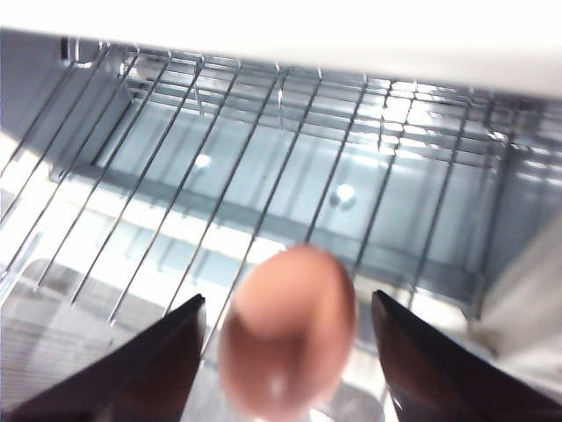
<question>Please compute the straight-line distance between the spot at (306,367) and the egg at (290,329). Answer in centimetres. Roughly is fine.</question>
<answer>1 cm.</answer>
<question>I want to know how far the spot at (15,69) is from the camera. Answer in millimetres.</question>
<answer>227 mm.</answer>
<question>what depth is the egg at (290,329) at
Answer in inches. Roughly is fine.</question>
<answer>4 in.</answer>
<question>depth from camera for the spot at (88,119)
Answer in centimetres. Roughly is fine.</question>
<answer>28 cm.</answer>
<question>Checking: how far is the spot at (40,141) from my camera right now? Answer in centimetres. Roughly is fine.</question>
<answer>25 cm.</answer>
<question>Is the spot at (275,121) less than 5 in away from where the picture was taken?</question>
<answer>No.</answer>
